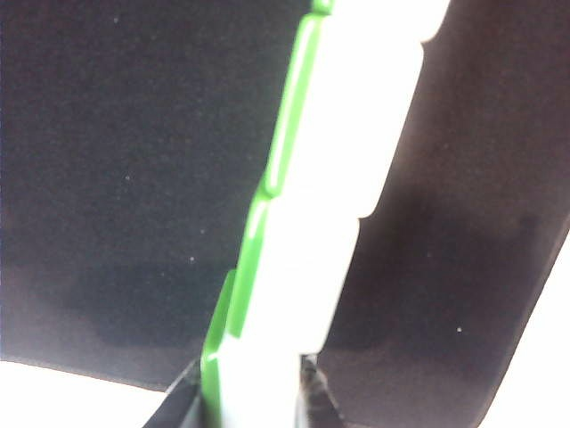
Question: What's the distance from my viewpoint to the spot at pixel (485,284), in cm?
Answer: Looks like 13.2 cm.

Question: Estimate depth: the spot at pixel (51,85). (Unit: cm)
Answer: It's about 11.4 cm away.

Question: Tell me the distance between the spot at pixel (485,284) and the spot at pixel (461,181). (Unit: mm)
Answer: I get 37 mm.

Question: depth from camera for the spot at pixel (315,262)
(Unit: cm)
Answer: 8.2 cm.

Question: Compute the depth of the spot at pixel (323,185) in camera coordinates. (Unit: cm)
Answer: 7.7 cm or so.

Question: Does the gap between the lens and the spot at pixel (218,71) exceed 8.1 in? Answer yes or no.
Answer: No.

